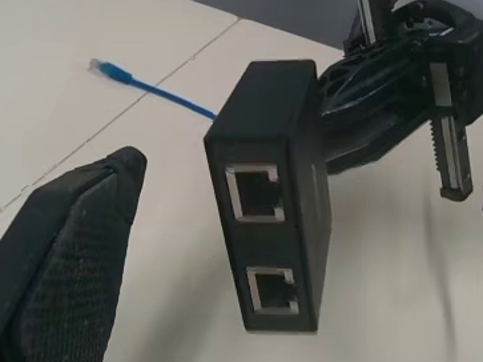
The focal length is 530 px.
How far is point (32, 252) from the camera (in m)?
0.064
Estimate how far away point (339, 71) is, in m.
0.186
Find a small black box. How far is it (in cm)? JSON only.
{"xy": [264, 140], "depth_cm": 11.9}
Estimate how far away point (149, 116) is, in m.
0.419
